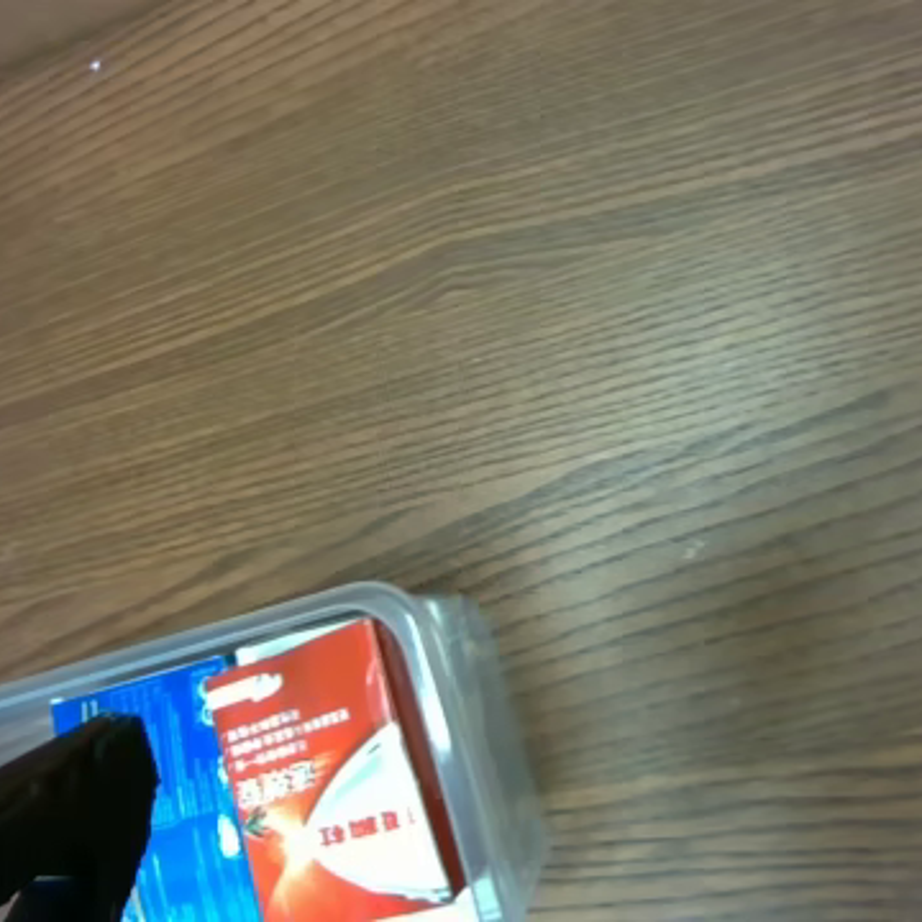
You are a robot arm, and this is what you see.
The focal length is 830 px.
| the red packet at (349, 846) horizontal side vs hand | Left. |
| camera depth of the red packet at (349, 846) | 254 mm. |
